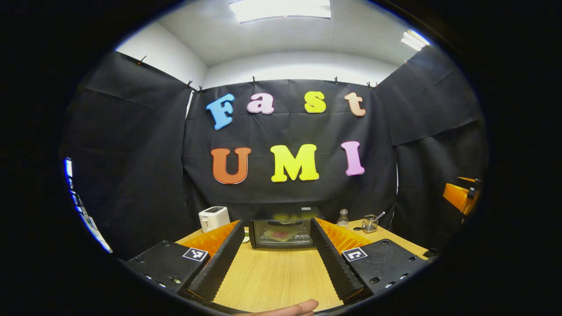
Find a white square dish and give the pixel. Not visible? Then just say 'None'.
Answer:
None
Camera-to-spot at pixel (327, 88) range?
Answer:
39.5 inches
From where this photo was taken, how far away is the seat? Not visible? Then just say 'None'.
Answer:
None
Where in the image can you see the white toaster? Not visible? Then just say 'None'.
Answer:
(213, 217)
